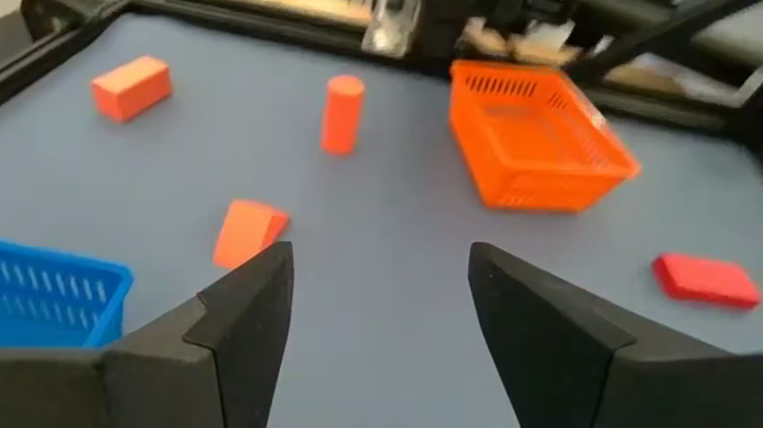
Rotate this image 180 degrees: would the salmon cylinder at (x=342, y=114) then appear lower than the salmon wedge? -> yes
Splitting the photo into two halves along a vertical line through the gripper, is the salmon wedge missing from the left or right part? -> right
